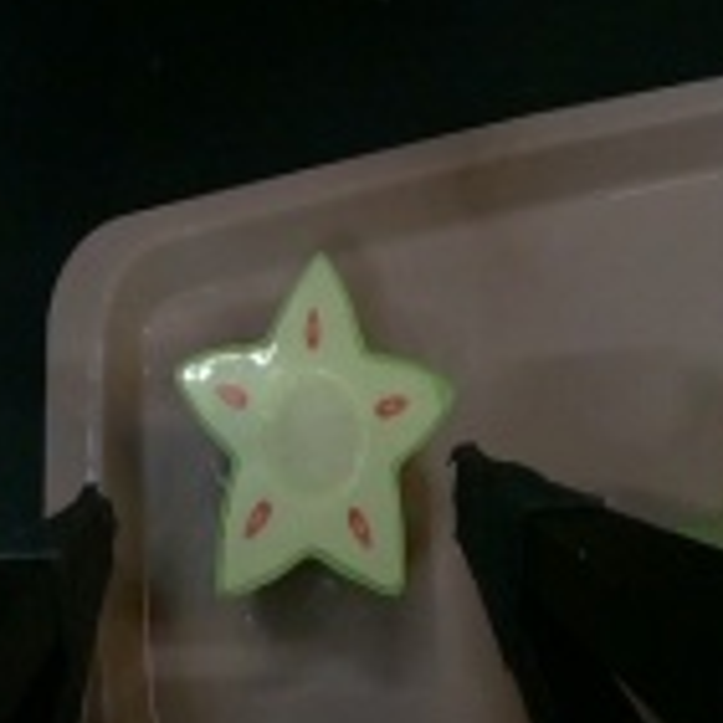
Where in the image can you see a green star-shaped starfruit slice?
(315, 448)

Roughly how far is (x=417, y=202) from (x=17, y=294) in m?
0.099

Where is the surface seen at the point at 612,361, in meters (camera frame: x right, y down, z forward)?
(0.055, 0.000, 0.184)

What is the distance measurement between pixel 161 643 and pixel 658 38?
0.529 feet

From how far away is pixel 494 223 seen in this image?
0.626 feet

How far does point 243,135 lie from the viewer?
201 mm

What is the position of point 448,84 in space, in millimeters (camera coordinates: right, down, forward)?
(21, -52, 204)

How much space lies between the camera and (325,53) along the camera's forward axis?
207mm

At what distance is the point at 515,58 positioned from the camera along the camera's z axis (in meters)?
0.206

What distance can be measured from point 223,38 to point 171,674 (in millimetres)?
120

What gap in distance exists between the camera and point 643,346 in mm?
186

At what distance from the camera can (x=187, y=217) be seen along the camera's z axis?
18.2 centimetres

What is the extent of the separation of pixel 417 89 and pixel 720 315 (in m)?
0.080

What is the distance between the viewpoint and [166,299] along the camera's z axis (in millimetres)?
187

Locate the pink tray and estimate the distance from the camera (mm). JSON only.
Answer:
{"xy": [638, 207], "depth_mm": 193}

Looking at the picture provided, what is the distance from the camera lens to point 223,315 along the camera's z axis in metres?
0.186
